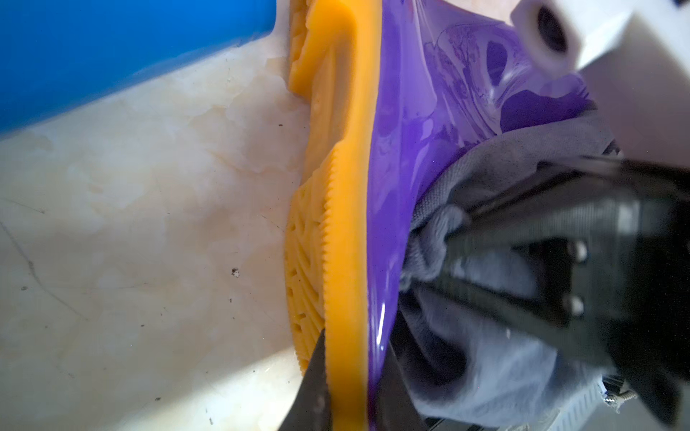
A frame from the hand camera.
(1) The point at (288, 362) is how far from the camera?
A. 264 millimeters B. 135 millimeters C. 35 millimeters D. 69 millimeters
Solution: B
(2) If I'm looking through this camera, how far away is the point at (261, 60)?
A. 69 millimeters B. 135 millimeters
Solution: B
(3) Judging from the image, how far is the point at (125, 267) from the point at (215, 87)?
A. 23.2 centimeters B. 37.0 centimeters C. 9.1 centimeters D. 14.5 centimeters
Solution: C
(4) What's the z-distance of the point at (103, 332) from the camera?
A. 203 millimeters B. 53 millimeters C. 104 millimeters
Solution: C
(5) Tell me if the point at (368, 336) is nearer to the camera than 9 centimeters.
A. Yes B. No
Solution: A
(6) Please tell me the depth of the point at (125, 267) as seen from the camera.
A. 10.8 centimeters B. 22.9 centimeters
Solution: A
